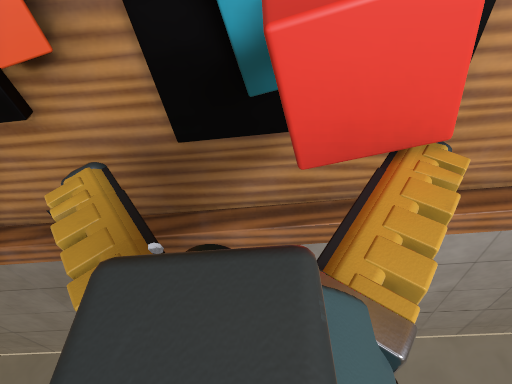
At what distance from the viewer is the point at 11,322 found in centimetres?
284.8

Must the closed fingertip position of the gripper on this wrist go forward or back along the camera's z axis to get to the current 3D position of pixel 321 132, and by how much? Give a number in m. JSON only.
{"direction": "back", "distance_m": 0.032}

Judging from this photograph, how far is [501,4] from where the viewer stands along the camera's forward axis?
0.690 ft

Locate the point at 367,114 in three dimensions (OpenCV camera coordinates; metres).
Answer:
(0.034, -0.024, 0.093)

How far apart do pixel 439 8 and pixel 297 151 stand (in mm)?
53

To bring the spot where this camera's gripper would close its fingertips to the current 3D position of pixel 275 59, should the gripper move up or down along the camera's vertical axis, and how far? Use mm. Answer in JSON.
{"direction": "up", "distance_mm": 28}

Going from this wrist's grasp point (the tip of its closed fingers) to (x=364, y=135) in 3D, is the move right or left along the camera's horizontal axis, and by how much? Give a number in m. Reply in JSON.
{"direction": "right", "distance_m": 0.037}

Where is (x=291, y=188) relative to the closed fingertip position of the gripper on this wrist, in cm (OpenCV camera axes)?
(4.2, 0.3, 21.8)

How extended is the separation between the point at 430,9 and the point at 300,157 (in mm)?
53

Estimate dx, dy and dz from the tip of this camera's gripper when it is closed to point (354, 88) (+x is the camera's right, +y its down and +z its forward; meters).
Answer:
(0.030, -0.022, -0.043)

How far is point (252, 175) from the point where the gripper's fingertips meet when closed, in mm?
203

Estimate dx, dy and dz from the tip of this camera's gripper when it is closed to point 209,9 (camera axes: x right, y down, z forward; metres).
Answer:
(-0.028, -0.112, 0.069)

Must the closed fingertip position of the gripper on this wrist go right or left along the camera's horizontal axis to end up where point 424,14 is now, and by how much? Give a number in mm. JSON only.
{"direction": "right", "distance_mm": 42}

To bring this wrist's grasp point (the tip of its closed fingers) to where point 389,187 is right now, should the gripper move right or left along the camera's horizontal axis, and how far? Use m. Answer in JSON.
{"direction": "right", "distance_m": 0.044}

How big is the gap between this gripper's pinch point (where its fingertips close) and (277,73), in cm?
5.3

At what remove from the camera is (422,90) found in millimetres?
87

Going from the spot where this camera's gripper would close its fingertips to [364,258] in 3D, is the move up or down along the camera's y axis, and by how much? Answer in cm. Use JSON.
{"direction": "down", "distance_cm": 2.5}

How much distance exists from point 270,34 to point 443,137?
6.6cm

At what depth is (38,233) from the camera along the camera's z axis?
382mm

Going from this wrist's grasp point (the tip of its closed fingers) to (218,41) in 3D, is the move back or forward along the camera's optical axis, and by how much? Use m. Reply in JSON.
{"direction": "forward", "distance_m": 0.084}
